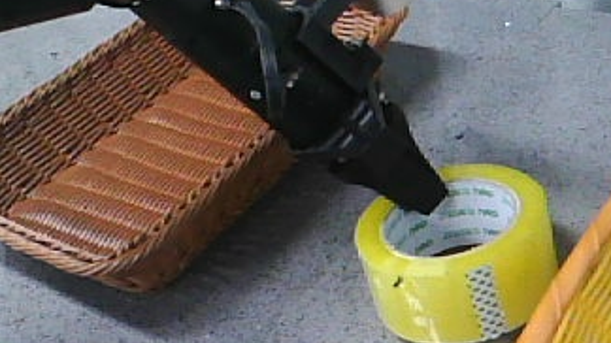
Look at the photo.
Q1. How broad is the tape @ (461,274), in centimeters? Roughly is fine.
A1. About 10 cm

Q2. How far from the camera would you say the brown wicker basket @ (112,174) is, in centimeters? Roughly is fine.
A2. About 72 cm

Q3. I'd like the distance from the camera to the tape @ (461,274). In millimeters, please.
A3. About 476 mm

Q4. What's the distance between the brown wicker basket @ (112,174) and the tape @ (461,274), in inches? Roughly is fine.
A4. About 14 in

